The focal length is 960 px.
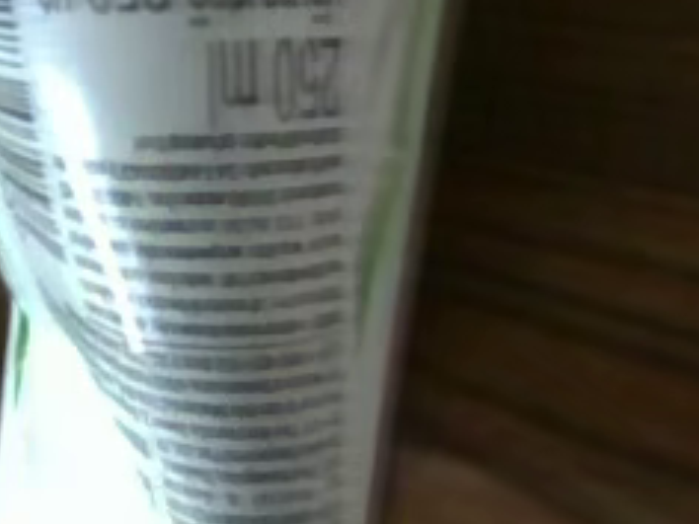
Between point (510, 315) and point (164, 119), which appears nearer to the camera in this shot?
point (164, 119)

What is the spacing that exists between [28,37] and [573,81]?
5.2 centimetres

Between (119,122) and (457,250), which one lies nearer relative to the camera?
(119,122)

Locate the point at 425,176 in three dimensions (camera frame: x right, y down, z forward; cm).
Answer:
(0.8, -0.9, 10.4)

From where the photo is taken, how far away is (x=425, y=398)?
0.366ft

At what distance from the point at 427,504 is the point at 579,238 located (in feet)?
0.124

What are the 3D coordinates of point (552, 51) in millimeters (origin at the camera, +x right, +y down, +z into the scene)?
(19, -20, 96)

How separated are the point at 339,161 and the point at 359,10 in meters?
0.010

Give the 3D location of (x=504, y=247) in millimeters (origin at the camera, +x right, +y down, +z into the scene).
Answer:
(16, -1, 102)

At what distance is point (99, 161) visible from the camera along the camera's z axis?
67mm

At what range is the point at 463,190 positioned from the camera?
10.4 centimetres

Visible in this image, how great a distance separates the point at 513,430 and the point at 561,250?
0.069ft

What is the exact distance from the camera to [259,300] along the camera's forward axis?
0.228ft

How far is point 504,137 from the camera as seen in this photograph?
100mm

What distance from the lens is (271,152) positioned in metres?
0.066

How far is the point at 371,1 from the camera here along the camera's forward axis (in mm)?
67

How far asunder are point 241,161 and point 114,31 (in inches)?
0.47

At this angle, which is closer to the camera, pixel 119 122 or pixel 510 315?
pixel 119 122

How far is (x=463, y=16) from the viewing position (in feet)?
0.328

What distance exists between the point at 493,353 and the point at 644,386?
0.016m

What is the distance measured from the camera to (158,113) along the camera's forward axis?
6.5 centimetres
